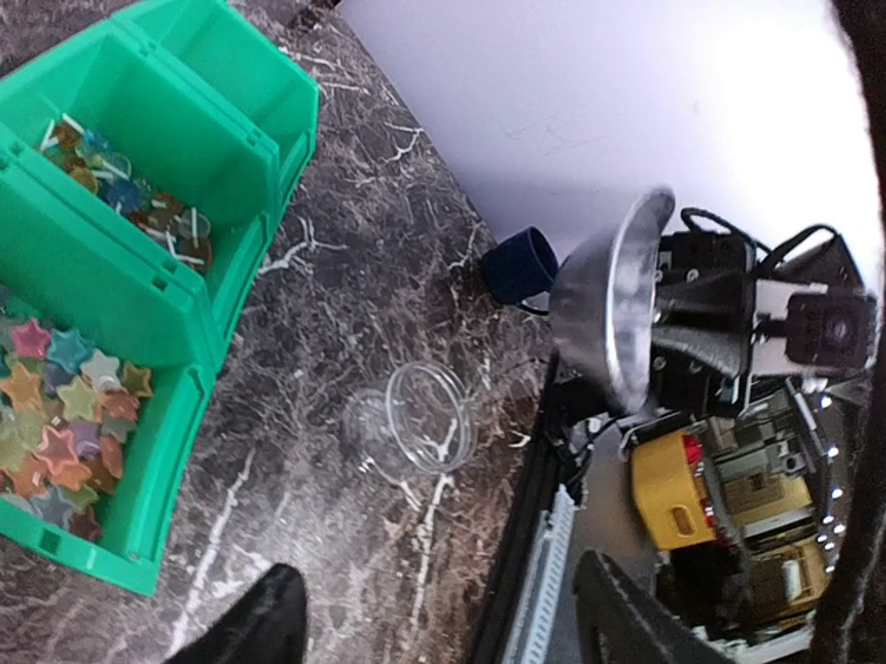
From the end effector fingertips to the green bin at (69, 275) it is 194 millimeters.
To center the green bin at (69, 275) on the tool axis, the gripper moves 161 millimeters left and 43 millimeters up.
